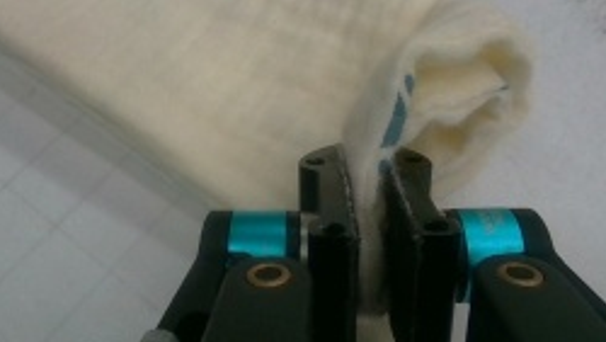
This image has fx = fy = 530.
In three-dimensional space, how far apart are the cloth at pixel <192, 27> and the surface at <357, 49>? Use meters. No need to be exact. Approximately 0.05 metres.
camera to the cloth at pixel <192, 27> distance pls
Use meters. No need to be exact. Somewhere near 0.13 metres.
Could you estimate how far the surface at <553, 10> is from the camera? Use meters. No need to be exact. Roughly 0.15 metres.
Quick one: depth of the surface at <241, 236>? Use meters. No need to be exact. 0.08 metres or so.
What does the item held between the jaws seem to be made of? It seems to be made of soft woven fabric.
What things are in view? A cream cloth with blue markings, a black gripper with blue parts, and a pale surface with grid lines are in view.
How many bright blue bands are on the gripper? Two
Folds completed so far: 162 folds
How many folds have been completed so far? 162 folds
